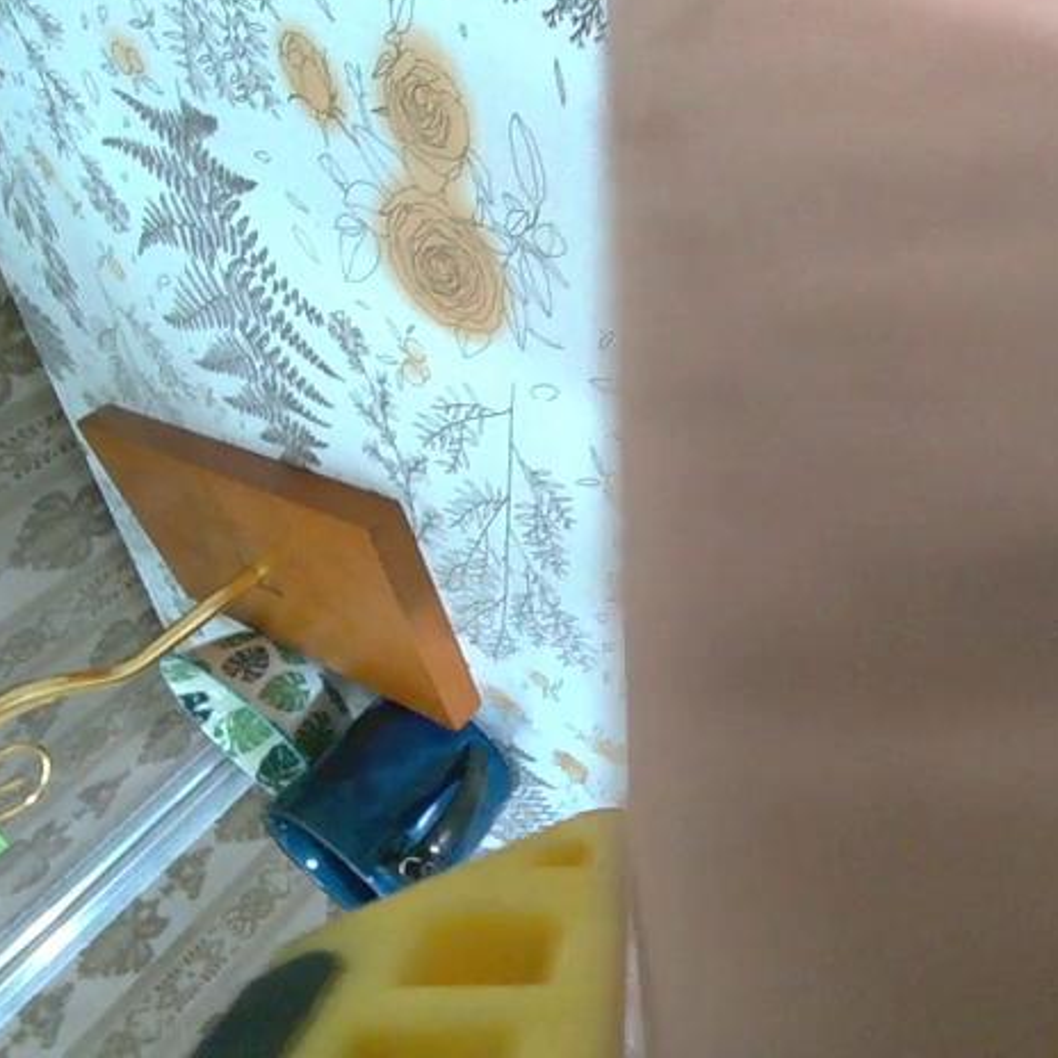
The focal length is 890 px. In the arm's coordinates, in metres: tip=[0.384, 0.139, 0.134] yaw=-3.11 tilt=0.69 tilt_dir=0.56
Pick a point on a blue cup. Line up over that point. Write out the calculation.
Blue cup: pixel (402, 796)
Where the gripper would land: (972, 395)
Gap right in the image ≈ -0.173 m
Gap up in the image ≈ -0.264 m
Image right, in the arm's axes = (cos(yaw), sin(yaw)) = (cos(-3.11), sin(-3.11)) = (-1.000, -0.032)
Image up, in the arm's axes = (-sin(yaw), cos(yaw)) = (0.032, -1.000)
Move = gap right × image right + gap up × image up = -0.173 × (-1.000, -0.032) + (-0.264) × (0.032, -1.000) = (0.165, 0.270) m
New position = tip + move = (0.384, 0.139) + (0.165, 0.270) = (0.549, 0.409) m
Length of the move = √(0.165² + 0.270²) = 0.316 m
Lined up to begin with (within 0.02 m)? 0.316 ≥ 0.02, so no
